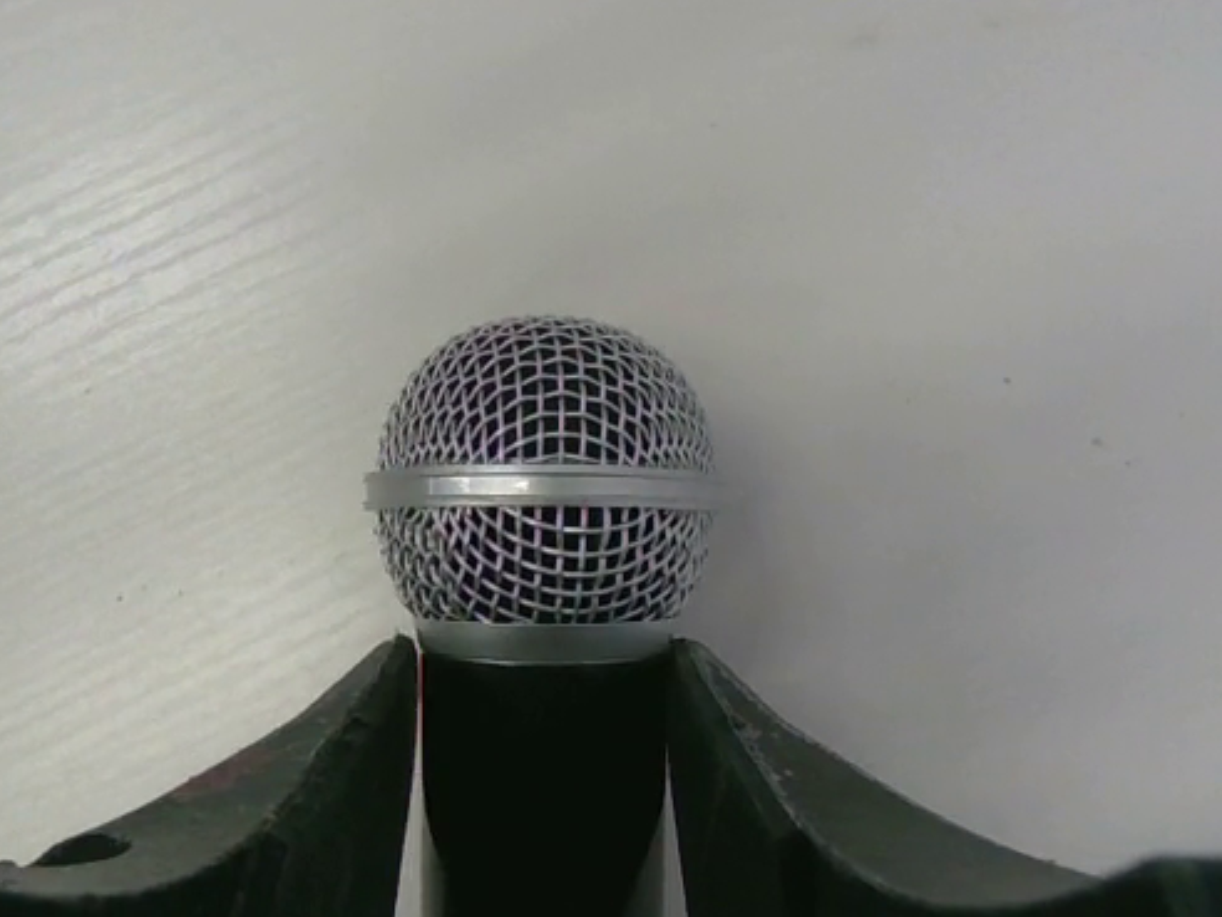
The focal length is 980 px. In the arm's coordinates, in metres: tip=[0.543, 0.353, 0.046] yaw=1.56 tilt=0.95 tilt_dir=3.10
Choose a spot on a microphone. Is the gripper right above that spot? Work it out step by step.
Microphone: pixel (545, 493)
Going straight down, the gripper lands at: (544, 664)
Error right in the image ≈ 0.000 m
Error up in the image ≈ 0.023 m
Image right, in the arm's axes = (cos(yaw), sin(yaw)) = (cos(1.56), sin(1.56)) = (0.011, 1.000)
Image up, in the arm's axes = (-sin(yaw), cos(yaw)) = (-1.000, 0.011)
Move = error right * image right + error up * image up = 0.000 * (0.011, 1.000) + 0.023 * (-1.000, 0.011) = (-0.023, 0.000) m
Goal = tip + move = (0.543, 0.353) + (-0.023, 0.000) = (0.520, 0.353) m
Distance to move = sqrt((-0.023)^2 + 0.000^2) = 0.023 m
Lined up (within 0.02 m)? 0.023 >= 0.02, so no
